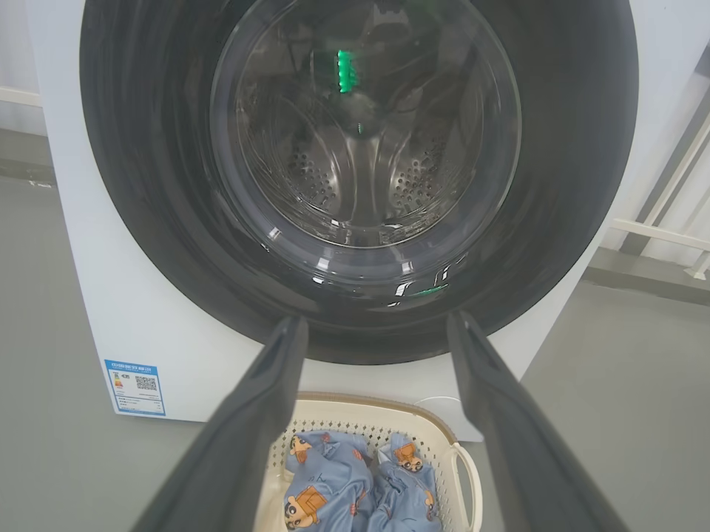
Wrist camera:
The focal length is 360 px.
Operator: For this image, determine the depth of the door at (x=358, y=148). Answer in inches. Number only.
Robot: 15.9
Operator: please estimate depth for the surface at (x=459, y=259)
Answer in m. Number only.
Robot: 0.404
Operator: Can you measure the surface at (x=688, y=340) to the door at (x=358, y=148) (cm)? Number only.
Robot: 136.6
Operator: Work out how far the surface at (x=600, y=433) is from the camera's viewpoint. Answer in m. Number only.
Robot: 0.694
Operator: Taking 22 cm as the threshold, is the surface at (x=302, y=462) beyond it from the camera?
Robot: yes
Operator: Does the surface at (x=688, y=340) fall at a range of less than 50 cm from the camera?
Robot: no
